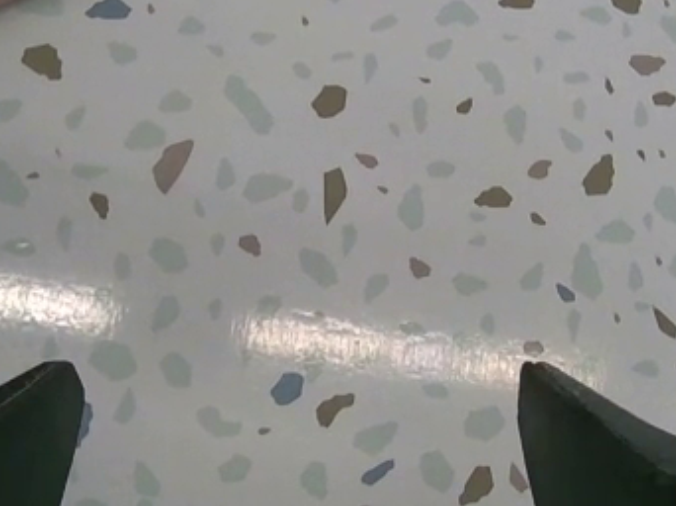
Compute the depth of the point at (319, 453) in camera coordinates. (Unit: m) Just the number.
0.334
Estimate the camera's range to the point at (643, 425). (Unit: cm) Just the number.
10.9
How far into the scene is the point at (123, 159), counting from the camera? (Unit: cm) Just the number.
34.2
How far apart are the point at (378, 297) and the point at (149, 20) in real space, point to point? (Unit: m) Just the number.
0.166
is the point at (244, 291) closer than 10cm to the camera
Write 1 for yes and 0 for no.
0
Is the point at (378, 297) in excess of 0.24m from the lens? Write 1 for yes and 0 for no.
1
